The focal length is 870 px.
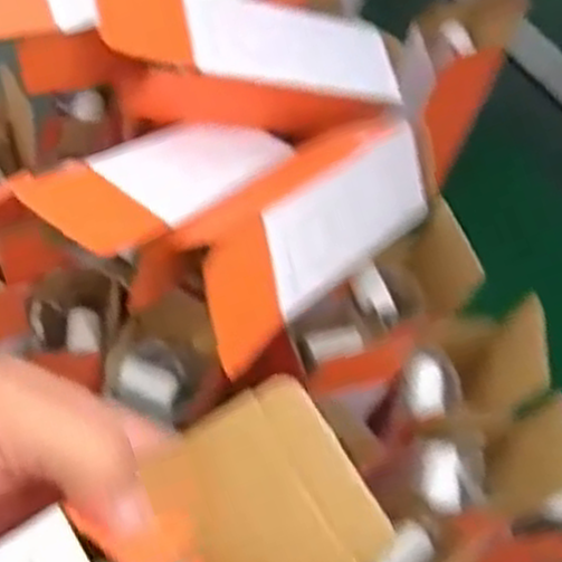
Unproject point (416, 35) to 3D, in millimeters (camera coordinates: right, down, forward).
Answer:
(115, -213, 771)

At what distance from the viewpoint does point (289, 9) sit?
0.598 metres

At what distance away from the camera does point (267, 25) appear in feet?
1.925

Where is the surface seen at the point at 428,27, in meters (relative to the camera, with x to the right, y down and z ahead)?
(0.124, -0.218, 0.767)

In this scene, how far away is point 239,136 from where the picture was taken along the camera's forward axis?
58.8cm

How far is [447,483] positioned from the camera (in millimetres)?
561

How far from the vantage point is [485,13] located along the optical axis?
75.2 cm

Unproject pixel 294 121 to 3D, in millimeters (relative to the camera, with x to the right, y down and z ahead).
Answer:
(8, -109, 597)

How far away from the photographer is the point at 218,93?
0.561 meters

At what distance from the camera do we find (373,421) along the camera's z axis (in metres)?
0.604

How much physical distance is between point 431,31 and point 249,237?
38.4cm

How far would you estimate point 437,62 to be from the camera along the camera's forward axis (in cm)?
77.0

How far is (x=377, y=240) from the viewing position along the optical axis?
54.5 centimetres

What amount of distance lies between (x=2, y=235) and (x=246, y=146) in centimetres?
18.6
